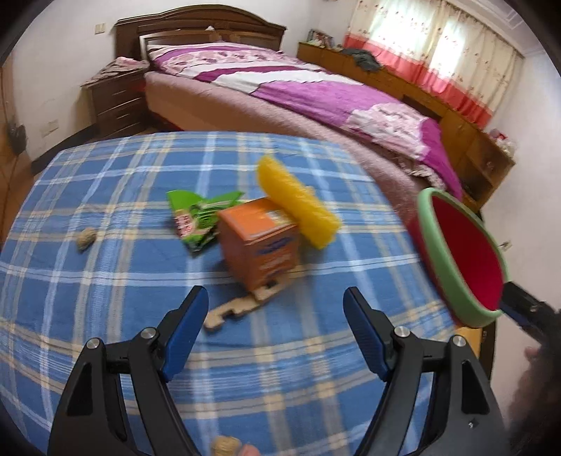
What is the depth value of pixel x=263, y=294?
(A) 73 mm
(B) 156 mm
(B) 156 mm
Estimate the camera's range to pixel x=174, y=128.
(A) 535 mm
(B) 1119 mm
(B) 1119 mm
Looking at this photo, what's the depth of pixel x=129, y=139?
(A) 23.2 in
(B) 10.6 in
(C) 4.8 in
(B) 10.6 in
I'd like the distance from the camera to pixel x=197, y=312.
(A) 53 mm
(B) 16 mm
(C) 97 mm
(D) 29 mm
(C) 97 mm
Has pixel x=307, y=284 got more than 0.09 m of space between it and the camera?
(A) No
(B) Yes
(B) Yes
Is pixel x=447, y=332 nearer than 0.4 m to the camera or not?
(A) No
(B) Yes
(B) Yes
